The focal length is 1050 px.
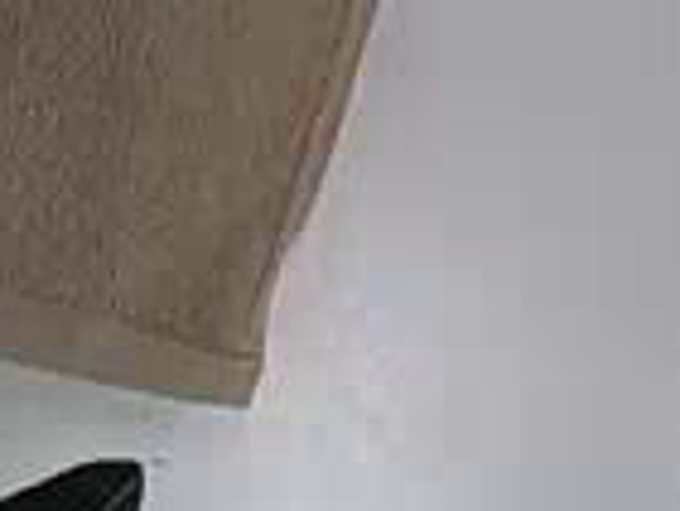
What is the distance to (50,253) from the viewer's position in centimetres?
27.3

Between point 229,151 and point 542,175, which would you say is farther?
point 542,175

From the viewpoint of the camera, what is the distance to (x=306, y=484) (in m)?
0.345

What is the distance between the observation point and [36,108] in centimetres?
26.8

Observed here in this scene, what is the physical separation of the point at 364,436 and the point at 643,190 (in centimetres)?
15.1

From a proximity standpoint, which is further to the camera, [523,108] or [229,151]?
[523,108]

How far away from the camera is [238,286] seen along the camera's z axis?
304 millimetres

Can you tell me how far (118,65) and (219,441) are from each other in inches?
4.56

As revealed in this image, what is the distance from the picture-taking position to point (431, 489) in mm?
373

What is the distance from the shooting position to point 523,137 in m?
0.370

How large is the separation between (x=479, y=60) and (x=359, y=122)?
52mm

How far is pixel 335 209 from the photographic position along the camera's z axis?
0.334 m

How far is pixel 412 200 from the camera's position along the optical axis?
0.349 metres

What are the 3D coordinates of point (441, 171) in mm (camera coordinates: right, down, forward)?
(35, -28, 353)

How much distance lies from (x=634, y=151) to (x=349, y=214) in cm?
13.2

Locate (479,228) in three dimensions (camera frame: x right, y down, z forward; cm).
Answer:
(4.9, -0.9, 36.6)

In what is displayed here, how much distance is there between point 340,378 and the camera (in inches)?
13.62

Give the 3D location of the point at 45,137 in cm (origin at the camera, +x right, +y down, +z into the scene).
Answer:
(-6.9, -2.9, 27.1)

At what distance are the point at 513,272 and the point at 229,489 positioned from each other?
12.2cm

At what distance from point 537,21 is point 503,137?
0.143 ft
